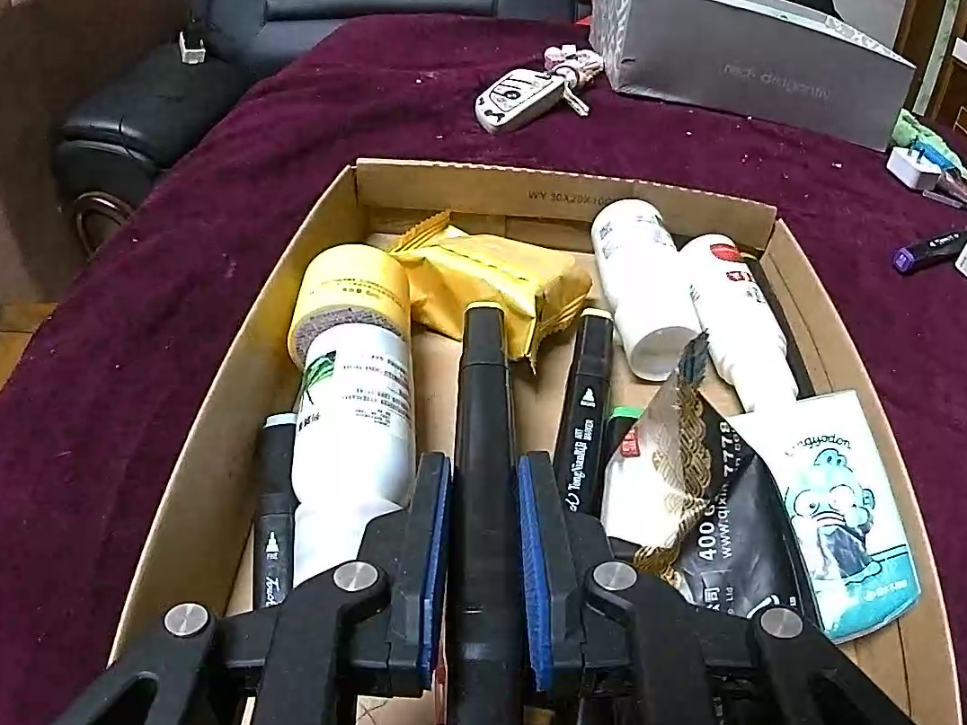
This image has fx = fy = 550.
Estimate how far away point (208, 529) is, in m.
0.13
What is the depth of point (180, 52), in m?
1.15
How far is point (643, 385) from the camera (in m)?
0.19
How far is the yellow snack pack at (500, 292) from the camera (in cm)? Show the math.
Actual span ~ 7.2 cm
Opposite edges: (391, 257), (578, 318)
Span in the image = sqrt((578 - 391)**2 + (318 - 257)**2) = 197 px
Depth = focal length * actual span / span in the image = 550 * 7.2 / 197 = 20.1 cm
